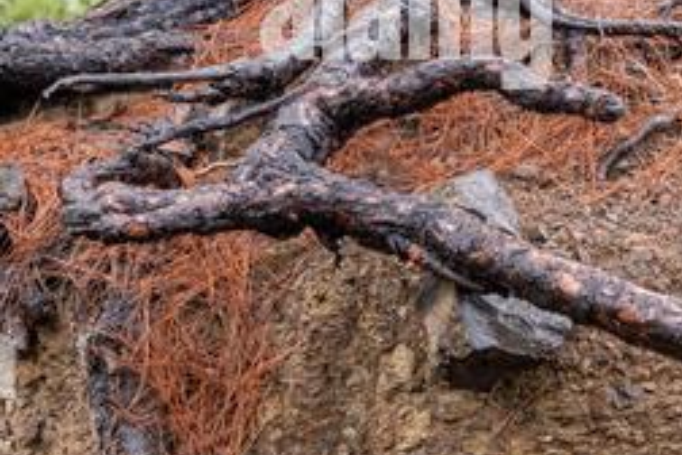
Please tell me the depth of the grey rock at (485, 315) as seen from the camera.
3.33m
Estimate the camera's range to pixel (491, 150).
3.79m
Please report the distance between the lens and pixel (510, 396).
3.35m
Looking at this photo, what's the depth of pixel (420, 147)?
3.81m
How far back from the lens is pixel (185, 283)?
3.53m
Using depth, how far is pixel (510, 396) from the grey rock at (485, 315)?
0.17m
